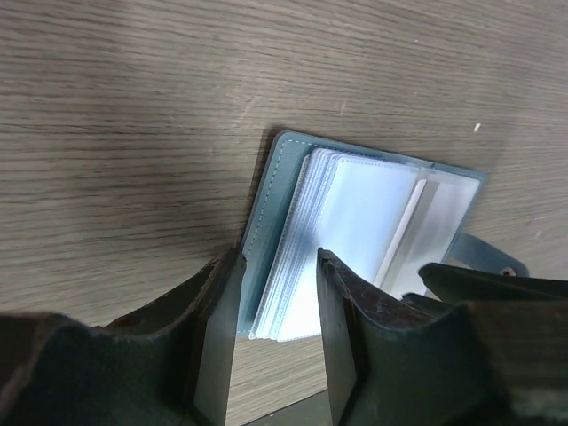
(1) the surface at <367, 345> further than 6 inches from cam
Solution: nope
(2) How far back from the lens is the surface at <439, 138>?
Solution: 7.4 inches or so.
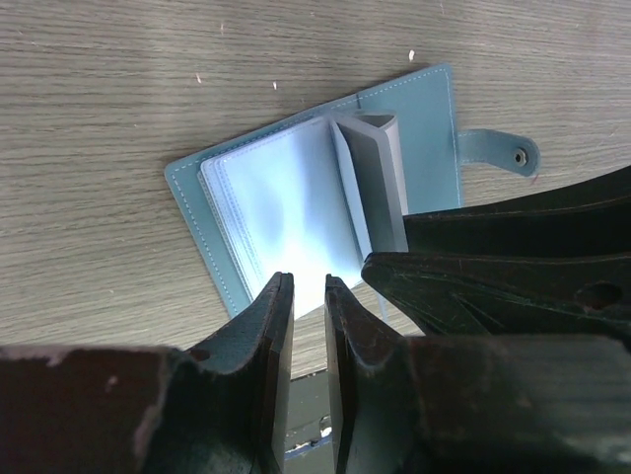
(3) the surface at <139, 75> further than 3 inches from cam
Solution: yep
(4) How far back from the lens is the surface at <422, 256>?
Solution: 5.4 inches or so.
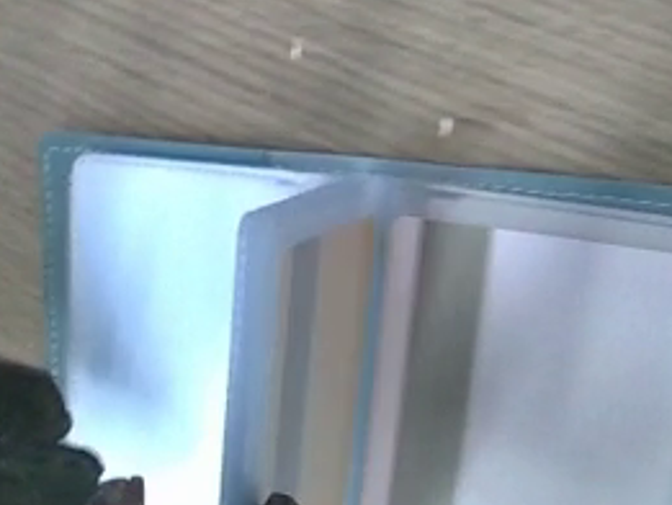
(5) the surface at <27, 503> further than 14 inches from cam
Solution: nope
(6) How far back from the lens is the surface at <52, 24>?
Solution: 9.1 inches or so.
